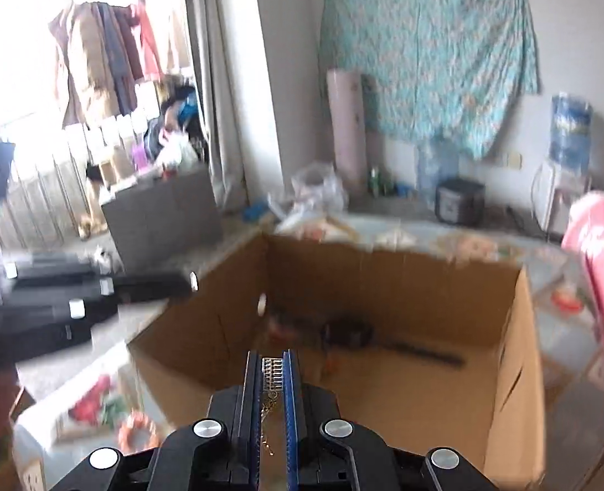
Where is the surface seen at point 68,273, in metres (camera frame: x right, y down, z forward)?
(-0.134, 0.013, 0.162)

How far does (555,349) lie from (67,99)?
2.44 m

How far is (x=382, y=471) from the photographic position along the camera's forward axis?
0.195 feet

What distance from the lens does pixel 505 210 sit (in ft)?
5.87

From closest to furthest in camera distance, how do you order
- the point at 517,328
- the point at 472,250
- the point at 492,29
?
1. the point at 517,328
2. the point at 472,250
3. the point at 492,29

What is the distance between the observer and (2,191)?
0.395 feet

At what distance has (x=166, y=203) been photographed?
1480 millimetres

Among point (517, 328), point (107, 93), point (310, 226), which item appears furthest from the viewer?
point (107, 93)

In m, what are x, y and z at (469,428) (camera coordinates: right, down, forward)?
(0.157, 0.162, 0.251)

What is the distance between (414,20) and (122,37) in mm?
1715

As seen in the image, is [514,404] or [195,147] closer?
[514,404]

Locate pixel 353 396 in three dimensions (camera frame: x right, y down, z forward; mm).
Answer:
(52, 145, 306)

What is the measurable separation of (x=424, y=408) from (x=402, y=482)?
260 mm

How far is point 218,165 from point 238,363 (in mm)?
1711

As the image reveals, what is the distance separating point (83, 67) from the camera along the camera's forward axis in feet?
4.80

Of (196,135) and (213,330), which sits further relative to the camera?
(196,135)

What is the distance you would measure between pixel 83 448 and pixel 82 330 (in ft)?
0.84

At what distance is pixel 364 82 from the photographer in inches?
75.31

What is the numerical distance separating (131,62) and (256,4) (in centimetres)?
87.0

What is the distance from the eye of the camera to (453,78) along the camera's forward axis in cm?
164.0

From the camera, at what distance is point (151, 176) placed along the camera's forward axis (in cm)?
148.0

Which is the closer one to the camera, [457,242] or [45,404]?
[45,404]

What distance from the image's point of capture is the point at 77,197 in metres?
2.08
